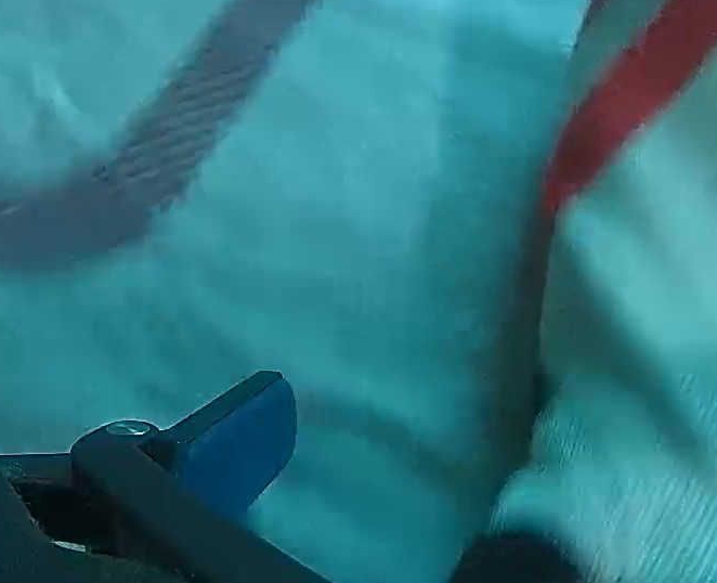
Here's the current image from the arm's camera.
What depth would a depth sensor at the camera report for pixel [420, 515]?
140 mm
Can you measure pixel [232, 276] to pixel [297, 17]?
81 mm
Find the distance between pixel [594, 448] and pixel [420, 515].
34 mm
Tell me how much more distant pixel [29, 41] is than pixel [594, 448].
74 mm
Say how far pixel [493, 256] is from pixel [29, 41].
136 mm
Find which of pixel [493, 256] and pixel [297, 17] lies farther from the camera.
Pixel [297, 17]
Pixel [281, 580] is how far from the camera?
74 mm
